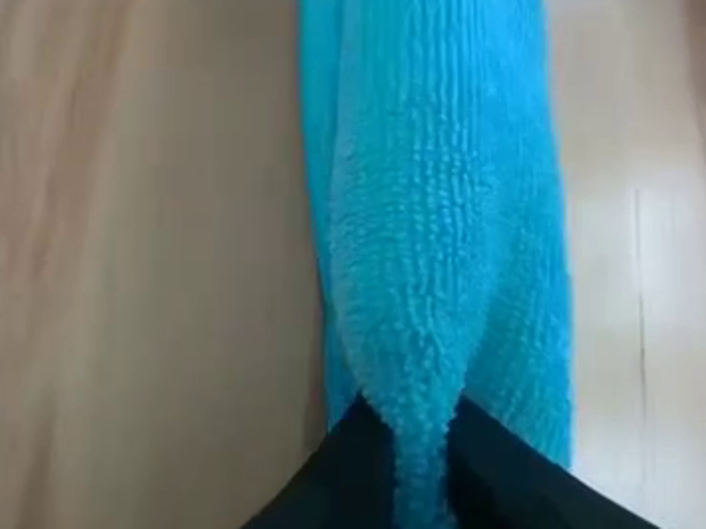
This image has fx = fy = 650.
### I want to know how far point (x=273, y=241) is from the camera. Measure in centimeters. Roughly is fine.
about 14 centimeters

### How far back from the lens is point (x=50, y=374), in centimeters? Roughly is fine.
about 11 centimeters

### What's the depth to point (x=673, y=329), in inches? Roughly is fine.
about 8 inches

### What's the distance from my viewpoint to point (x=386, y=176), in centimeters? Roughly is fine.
about 11 centimeters

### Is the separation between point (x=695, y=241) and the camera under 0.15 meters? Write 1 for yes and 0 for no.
0

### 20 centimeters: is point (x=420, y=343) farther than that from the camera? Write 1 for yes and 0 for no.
0

